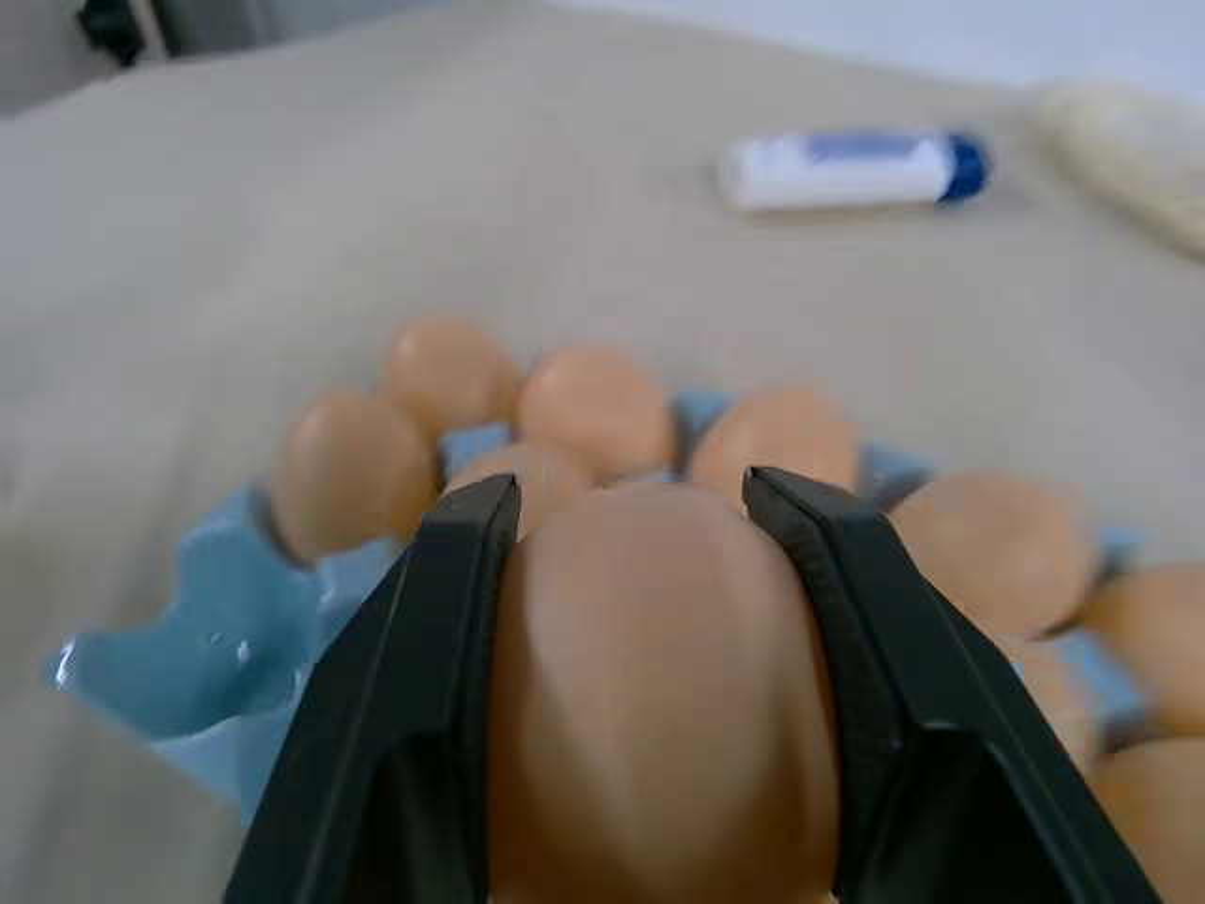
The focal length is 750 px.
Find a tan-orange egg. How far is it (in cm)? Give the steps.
Location: (353, 481)
Edges: (272, 490), (429, 446)
Size in the image = √((429 - 272)² + (490 - 446)²) = 163 px
Actual size ≈ 4.2 cm
Distance from the camera = focal length × actual size / size in the image = 750 × 4.2 / 163 = 19.3 cm
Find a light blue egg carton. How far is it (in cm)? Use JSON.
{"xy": [208, 682], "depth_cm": 17.3}
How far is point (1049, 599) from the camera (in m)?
0.17
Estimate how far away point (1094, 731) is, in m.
0.14
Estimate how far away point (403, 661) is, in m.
0.06
